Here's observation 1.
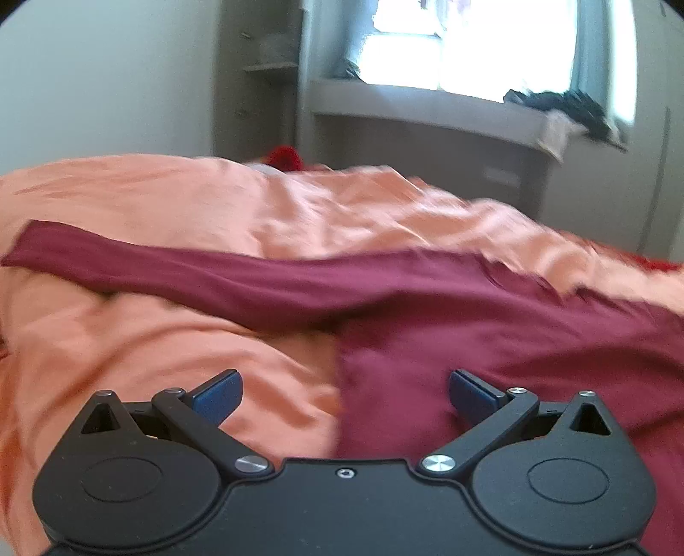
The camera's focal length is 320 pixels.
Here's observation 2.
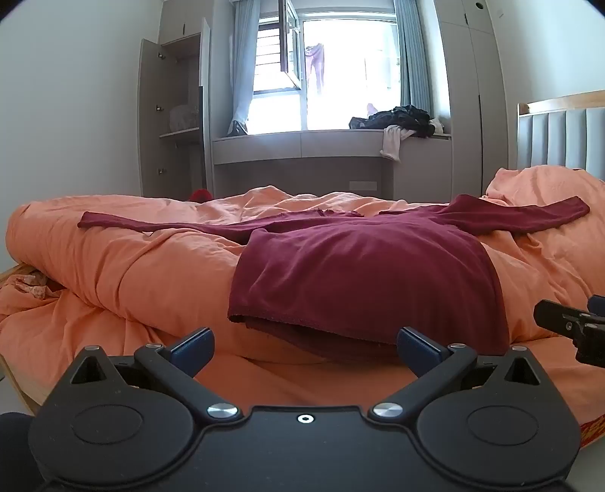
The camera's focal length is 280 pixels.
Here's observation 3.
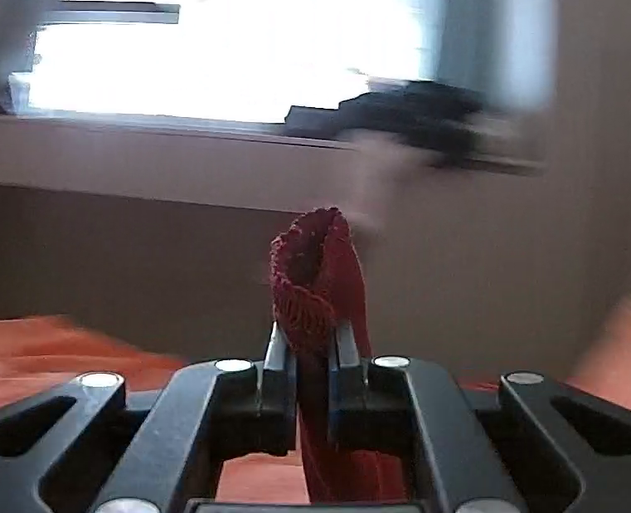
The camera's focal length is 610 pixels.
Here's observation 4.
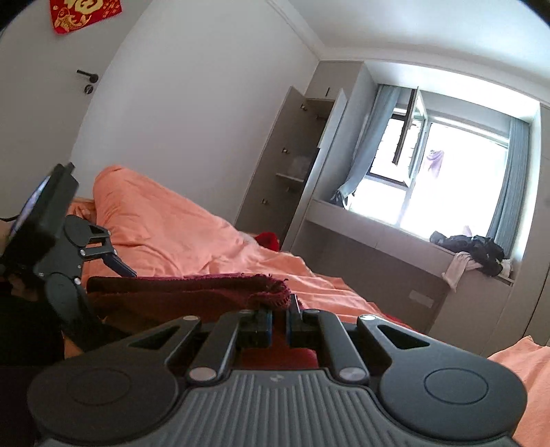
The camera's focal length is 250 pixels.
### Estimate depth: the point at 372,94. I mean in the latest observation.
240.8 cm

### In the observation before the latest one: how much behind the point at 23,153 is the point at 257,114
75.1 cm

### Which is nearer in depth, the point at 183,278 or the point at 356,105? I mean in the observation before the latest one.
the point at 356,105

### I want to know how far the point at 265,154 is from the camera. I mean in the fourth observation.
236.7 cm

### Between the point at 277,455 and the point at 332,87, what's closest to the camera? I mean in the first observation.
the point at 277,455

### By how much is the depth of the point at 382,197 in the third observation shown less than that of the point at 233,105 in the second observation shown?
53.1 cm

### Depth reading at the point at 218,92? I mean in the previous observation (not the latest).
246.4 cm

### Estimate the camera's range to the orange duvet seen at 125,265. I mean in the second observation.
37.9 cm

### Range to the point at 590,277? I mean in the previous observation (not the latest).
175.0 cm

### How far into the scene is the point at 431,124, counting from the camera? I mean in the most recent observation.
226.2 cm

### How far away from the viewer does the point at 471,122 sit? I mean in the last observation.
187.1 cm

